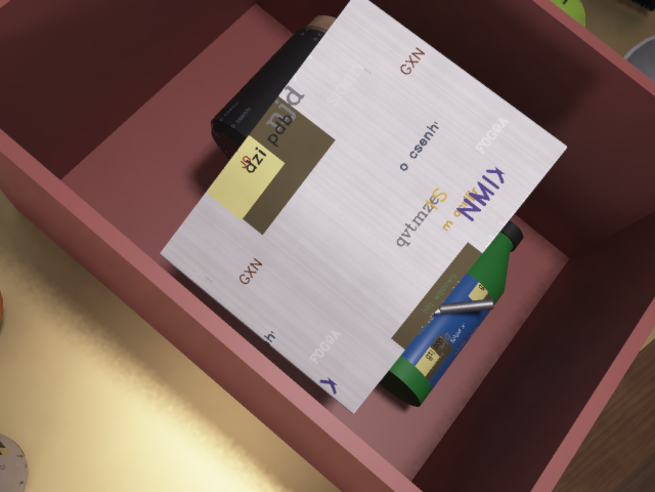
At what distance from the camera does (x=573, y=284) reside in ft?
1.817

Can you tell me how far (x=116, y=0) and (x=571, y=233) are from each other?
41.2 centimetres

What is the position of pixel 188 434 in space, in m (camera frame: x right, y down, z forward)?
(-0.109, 0.147, 0.536)

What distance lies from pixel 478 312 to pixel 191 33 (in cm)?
33.8

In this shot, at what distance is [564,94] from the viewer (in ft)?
1.573

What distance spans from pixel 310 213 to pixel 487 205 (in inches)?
4.09

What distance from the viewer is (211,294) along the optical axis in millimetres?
417

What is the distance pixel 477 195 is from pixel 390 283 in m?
0.072

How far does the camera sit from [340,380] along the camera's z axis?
15.96 inches

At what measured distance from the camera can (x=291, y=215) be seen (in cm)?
41.0

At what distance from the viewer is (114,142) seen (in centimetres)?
59.3

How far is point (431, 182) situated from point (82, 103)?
0.284 meters

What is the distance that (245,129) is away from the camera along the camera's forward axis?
1.547 ft

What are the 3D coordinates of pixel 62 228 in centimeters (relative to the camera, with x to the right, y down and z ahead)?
(-16.9, -1.1, 43.5)

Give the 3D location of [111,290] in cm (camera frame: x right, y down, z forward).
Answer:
(-17.5, 3.6, 55.3)

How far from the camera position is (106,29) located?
478mm

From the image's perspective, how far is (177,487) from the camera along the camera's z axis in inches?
20.61
